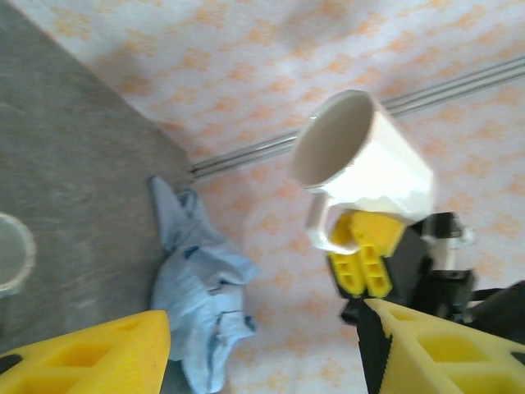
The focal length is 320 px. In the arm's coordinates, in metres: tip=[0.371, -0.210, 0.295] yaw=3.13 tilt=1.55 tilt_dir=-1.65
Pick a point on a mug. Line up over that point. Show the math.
Mug: pixel (361, 168)
Where the gripper would land: left of the image
Offset right in the image ≈ 0.033 m
Offset up in the image ≈ 0.130 m
Image right, in the arm's axes = (cos(yaw), sin(yaw)) = (cos(3.13), sin(3.13)) = (-1.000, 0.012)
Image up, in the arm's axes = (-sin(yaw), cos(yaw)) = (-0.012, -1.000)
Move = offset right * image right + offset up * image up = 0.033 * (-1.000, 0.012) + 0.130 * (-0.012, -1.000) = (-0.035, -0.130) m
New position = tip + move = (0.371, -0.210) + (-0.035, -0.130) = (0.336, -0.340) m
Distance to move = sqrt((-0.035)^2 + (-0.130)^2) = 0.135 m
Lined up before moving (within 0.02 m)? 0.135 >= 0.02, so no
